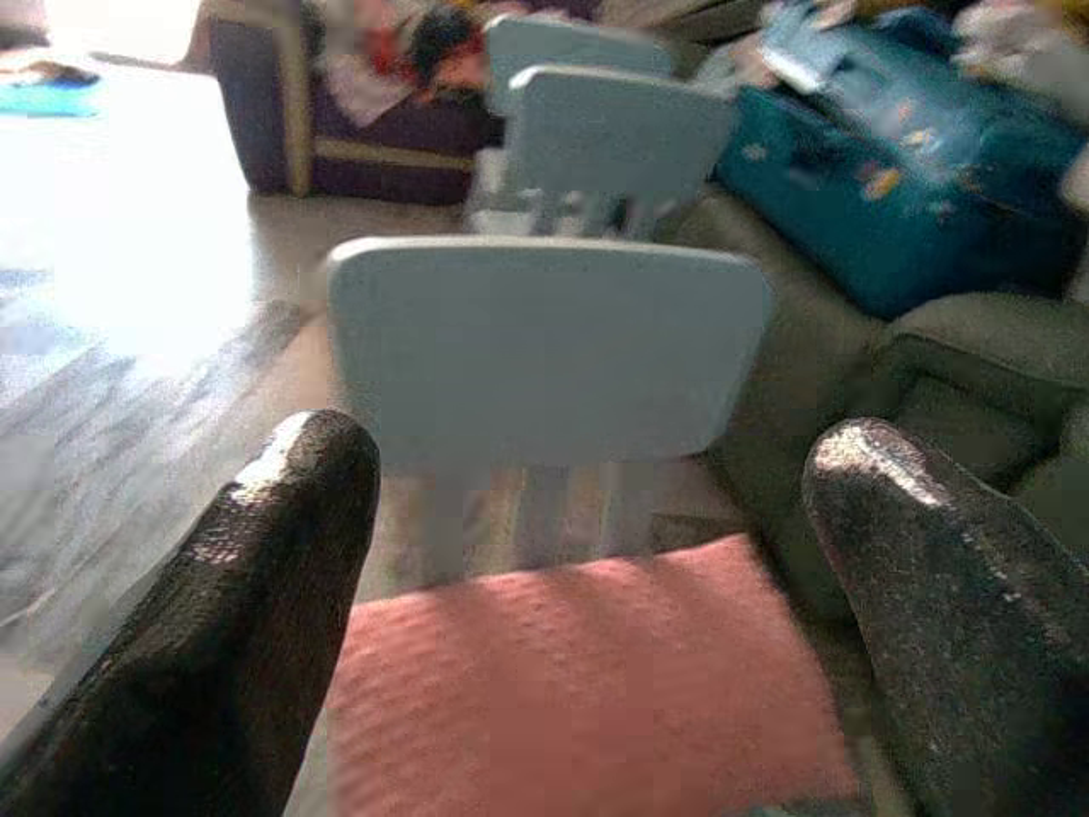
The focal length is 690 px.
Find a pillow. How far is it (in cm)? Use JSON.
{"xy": [577, 681], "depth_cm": 53.8}
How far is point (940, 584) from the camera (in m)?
0.07
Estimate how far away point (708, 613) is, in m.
0.62
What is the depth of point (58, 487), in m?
1.05
